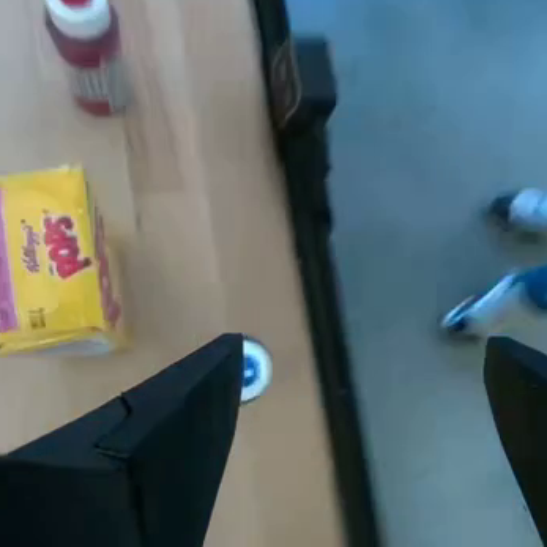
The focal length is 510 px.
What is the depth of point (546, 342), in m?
1.361
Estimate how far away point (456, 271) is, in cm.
132.4
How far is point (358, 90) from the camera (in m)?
1.324
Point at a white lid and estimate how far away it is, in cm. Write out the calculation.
Position in the image: (81, 21)
Edges: (46, 9), (109, 9)
Span in pixels = 109 − 46 = 63 px
Physical span ≈ 2.8 cm
Distance = focal length × physical span / span in pixels = 510 × 2.8 / 63 = 22.7 cm
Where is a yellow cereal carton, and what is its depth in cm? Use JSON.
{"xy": [49, 273], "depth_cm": 18.8}
